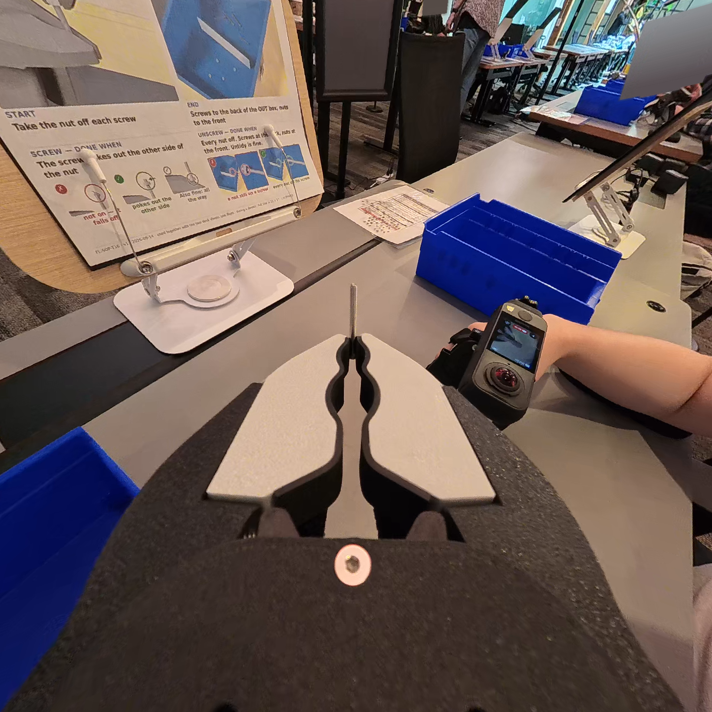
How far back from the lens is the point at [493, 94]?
Somewhere near 458.7 cm.
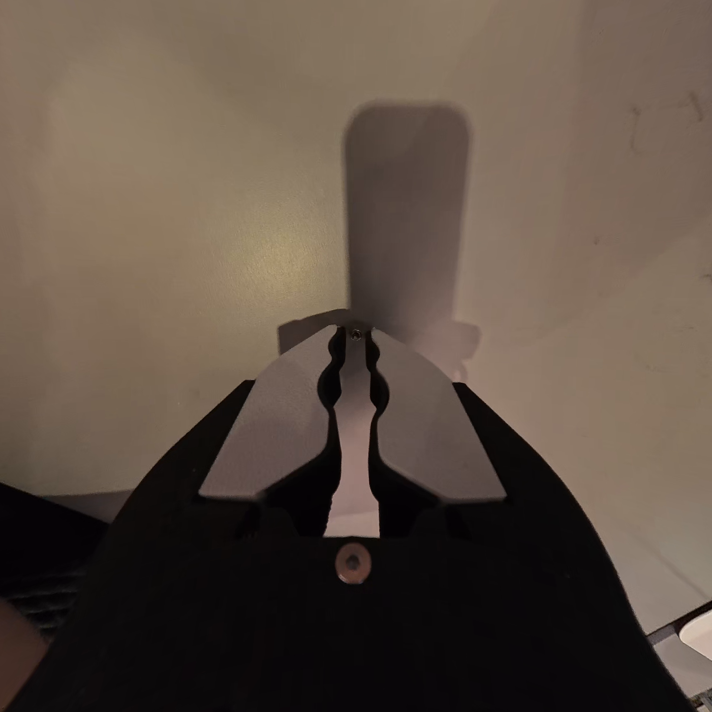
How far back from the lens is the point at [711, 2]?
Somewhere near 10.3 cm.
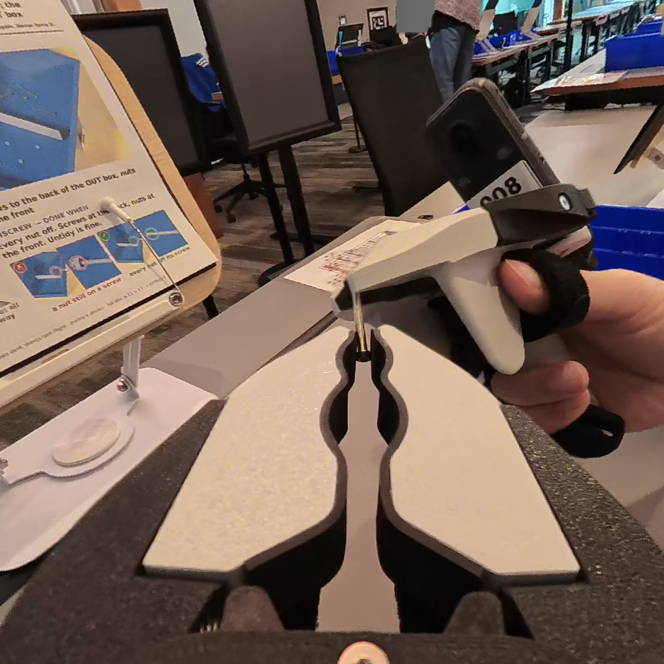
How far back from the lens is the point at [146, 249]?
Somewhere near 39.6 cm.
